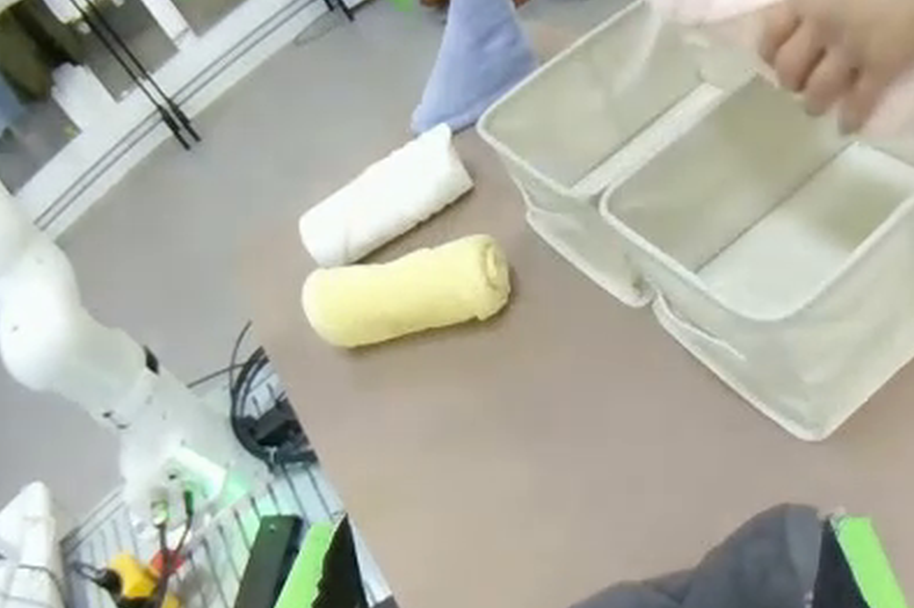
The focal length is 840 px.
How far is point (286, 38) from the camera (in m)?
4.223
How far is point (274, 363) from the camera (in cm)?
94.6
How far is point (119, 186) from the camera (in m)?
3.998
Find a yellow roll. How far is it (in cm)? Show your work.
Location: (448, 284)
Opposite edges: (399, 259), (415, 329)
Apparent size = √((415 − 399)² + (329 − 259)²) = 72 px
True size ≈ 7.2 cm
Depth = focal length × true size ÷ apparent size = 840 × 7.2 ÷ 72 = 84.0 cm
